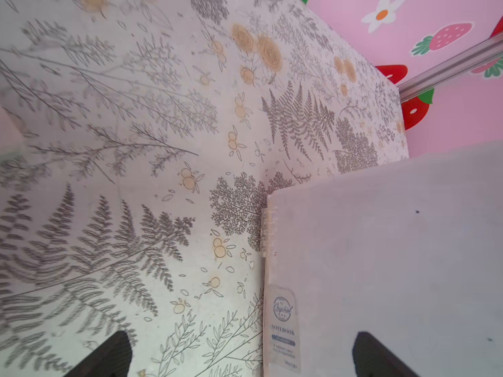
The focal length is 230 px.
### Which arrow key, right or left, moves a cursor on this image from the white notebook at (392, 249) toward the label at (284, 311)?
Left

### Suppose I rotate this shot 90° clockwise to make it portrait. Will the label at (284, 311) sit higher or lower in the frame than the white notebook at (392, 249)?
Higher

